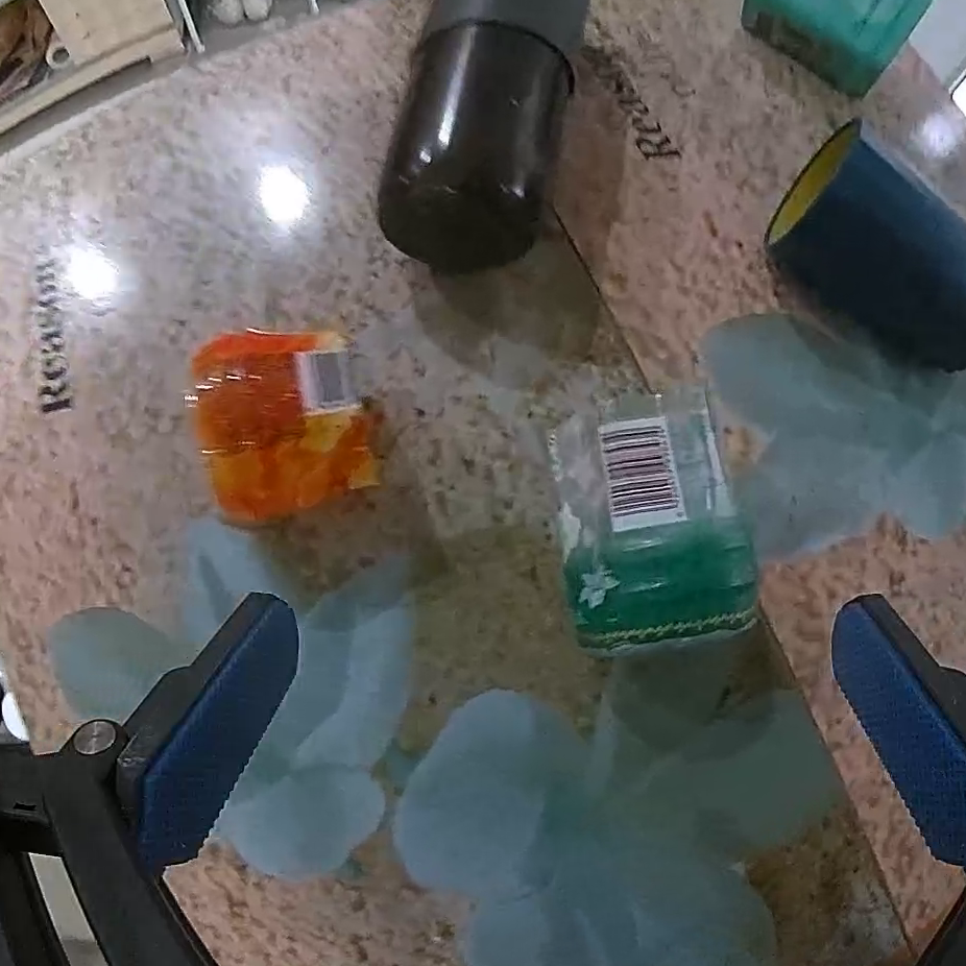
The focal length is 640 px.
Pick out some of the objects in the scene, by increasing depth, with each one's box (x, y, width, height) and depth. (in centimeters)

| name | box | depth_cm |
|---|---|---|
| orange plastic packet | [188, 331, 192, 193] | 18.0 |
| green tissue pack | [549, 387, 208, 269] | 18.4 |

